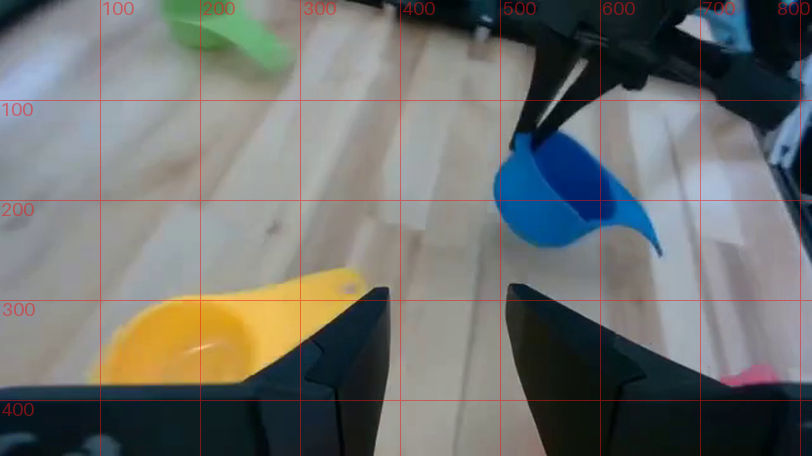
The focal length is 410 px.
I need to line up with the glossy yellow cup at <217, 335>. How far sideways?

left 11.6 cm

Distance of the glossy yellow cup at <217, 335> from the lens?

22.5 cm

